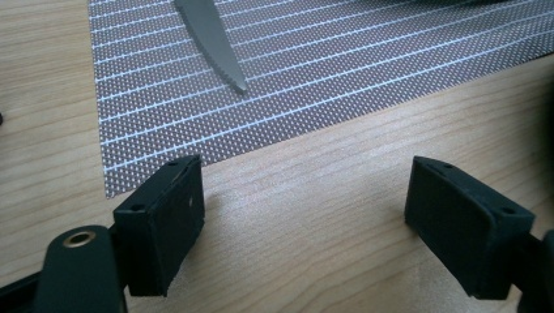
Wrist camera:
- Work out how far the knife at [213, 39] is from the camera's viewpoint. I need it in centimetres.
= 14.5
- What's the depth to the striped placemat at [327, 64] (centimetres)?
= 13.9
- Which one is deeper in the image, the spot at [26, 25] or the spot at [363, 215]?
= spot at [26, 25]
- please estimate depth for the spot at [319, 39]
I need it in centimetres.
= 14.7
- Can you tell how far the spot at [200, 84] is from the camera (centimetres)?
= 13.3
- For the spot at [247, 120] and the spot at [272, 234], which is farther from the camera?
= spot at [247, 120]
